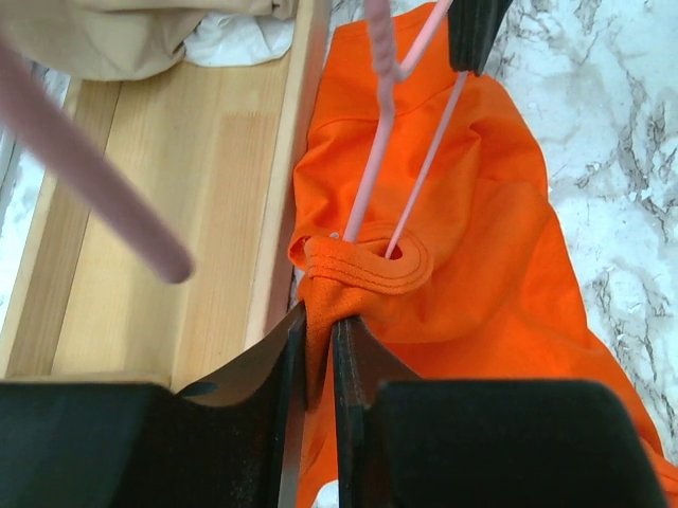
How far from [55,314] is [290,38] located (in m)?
0.356

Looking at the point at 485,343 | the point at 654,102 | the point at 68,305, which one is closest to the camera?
the point at 485,343

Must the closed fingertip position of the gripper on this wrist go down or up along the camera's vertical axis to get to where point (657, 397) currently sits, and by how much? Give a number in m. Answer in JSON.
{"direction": "down", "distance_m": 0.087}

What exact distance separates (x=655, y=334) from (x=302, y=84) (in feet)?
1.165

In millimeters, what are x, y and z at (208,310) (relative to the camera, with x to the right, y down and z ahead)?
(-123, 47, 379)

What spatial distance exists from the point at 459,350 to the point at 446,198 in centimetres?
11.4

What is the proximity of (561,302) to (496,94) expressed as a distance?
0.178 m

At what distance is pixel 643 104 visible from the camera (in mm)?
363

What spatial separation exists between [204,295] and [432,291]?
21.1cm

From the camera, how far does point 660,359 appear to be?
12.58 inches

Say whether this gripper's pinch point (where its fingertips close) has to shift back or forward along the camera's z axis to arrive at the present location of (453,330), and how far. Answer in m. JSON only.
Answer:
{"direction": "forward", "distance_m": 0.131}

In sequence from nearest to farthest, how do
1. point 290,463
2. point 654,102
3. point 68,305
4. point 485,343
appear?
1. point 290,463
2. point 485,343
3. point 654,102
4. point 68,305

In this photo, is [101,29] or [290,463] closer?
[290,463]

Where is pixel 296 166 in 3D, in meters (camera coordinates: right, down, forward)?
(-0.040, -0.079, 0.351)

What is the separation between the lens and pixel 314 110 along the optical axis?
1.283 ft

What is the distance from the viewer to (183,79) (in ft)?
1.428

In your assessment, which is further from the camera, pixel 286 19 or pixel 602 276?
pixel 286 19

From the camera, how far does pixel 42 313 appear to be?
14.78 inches

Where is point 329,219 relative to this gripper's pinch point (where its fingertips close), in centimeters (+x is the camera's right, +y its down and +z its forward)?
(-0.3, -5.1, 19.4)

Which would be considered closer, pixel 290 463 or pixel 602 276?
pixel 290 463

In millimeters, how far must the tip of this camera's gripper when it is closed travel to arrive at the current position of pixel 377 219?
194

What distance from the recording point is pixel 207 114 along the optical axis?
1.386 feet

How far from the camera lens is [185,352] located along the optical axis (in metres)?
0.373

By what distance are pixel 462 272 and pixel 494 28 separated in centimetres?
17.0

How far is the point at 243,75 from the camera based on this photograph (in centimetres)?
42.5

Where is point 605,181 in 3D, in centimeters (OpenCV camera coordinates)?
(22.6, -6.7, 35.4)

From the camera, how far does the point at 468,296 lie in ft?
0.953
